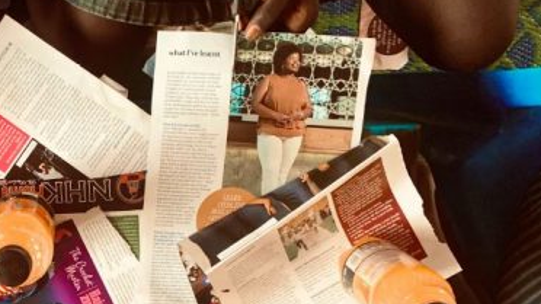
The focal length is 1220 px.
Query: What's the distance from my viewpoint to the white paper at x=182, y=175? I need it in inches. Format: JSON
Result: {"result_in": 42.6}
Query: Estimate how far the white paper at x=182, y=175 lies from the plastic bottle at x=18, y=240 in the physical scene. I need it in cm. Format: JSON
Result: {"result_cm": 16.4}
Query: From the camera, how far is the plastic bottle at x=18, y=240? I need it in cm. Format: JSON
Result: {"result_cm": 101.6}
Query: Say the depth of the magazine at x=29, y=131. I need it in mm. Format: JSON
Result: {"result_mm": 1102}
